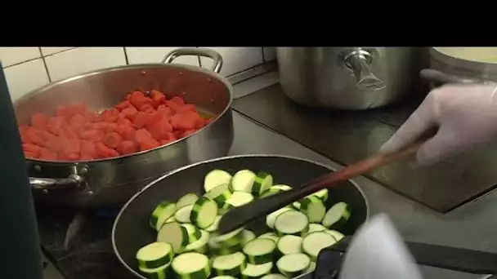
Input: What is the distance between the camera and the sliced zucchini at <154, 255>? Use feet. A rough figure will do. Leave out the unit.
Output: 4
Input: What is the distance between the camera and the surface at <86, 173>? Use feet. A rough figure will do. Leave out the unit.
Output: 5
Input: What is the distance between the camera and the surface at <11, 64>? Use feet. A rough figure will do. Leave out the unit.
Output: 6
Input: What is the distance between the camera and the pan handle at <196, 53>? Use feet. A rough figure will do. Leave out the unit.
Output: 5
